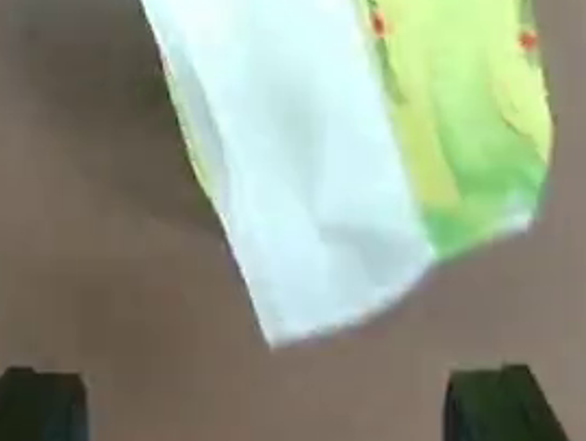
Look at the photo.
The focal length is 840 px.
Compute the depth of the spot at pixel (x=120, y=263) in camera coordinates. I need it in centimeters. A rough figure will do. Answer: 30cm.
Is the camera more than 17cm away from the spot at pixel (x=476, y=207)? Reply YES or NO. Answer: YES.
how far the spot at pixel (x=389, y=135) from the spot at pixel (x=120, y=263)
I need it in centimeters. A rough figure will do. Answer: 11cm.
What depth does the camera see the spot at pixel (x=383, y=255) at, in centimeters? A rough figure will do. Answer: 23cm.
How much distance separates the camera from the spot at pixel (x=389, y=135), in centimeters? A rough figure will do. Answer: 24cm.
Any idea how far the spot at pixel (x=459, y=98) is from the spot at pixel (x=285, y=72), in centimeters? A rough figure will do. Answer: 6cm.
